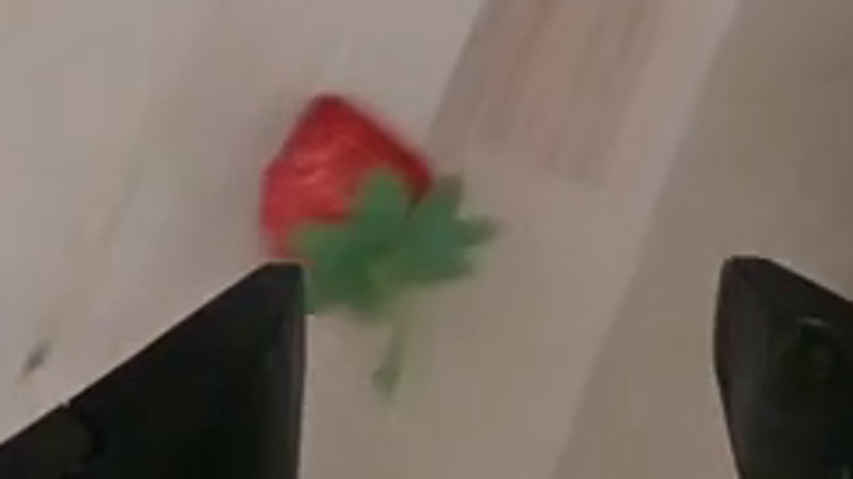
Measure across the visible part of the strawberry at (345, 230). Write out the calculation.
True span ≈ 3.4 cm
Edges: (262, 172), (422, 284)
Span in pixels = √((422 - 262)² + (284 - 172)²) = 195 px
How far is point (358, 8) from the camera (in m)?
0.207
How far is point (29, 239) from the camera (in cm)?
19.3
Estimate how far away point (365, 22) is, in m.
0.206
